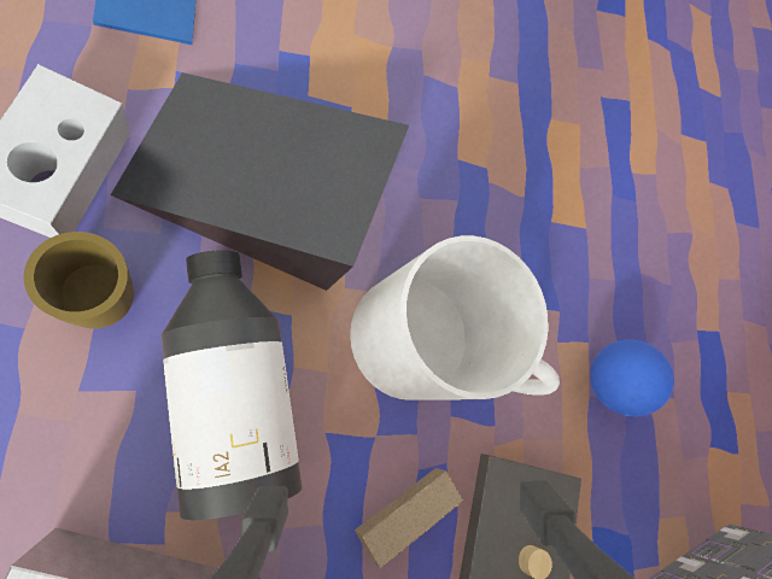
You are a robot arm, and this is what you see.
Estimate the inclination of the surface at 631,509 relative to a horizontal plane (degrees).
0°
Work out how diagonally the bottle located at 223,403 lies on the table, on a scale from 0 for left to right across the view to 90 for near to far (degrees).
80°
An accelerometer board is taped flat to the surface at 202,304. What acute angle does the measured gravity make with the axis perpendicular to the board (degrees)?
41°
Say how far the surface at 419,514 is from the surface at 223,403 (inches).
5.8 in
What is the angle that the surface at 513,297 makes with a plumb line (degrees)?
0°
